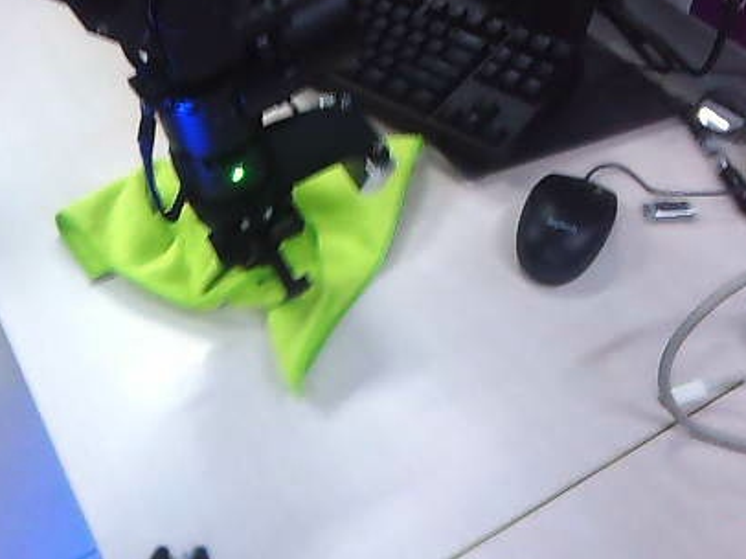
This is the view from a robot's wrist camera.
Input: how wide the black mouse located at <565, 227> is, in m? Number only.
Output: 0.06
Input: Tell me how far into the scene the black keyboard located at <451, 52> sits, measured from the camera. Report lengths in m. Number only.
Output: 0.71
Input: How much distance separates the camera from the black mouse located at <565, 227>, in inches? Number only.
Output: 23
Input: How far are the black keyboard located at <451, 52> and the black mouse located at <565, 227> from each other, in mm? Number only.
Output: 196
